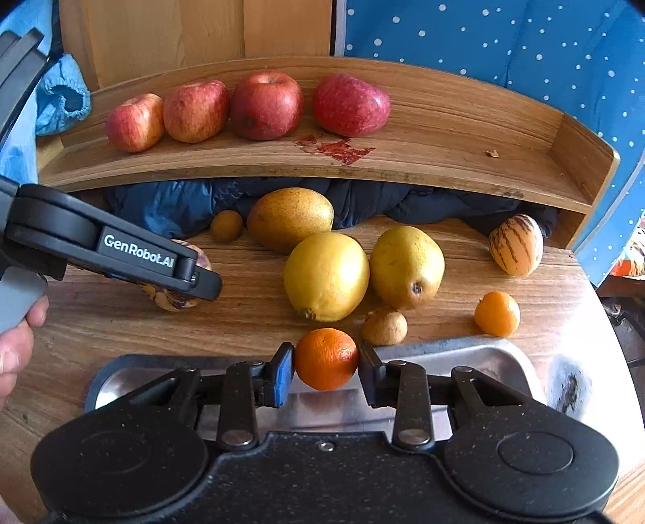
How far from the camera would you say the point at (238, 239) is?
~26.6 cm

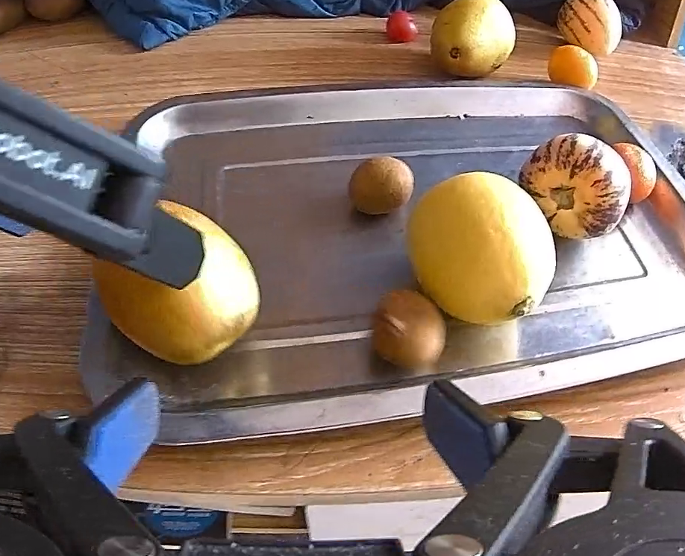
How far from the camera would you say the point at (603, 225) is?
~24.1 cm

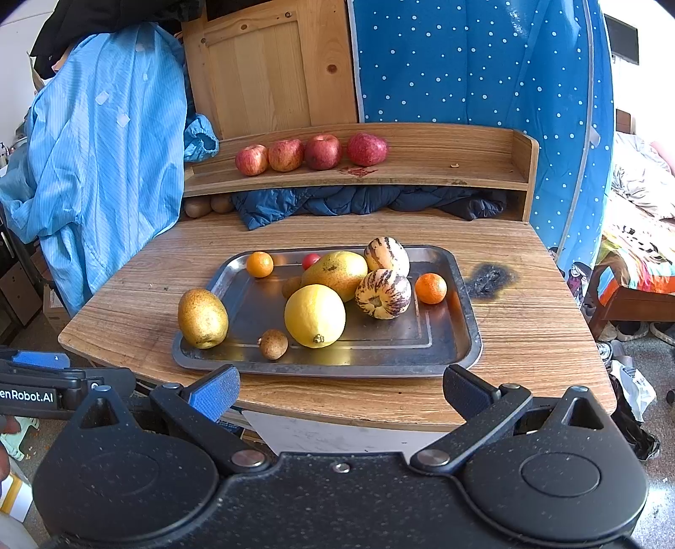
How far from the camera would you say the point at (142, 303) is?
~39.0 cm

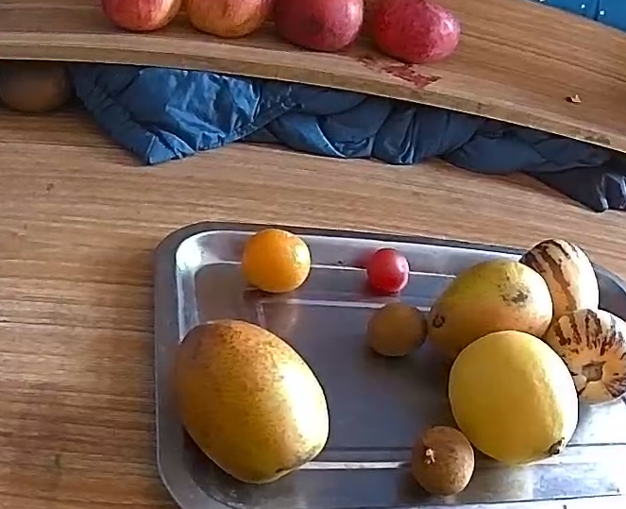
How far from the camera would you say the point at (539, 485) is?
~30.0 cm

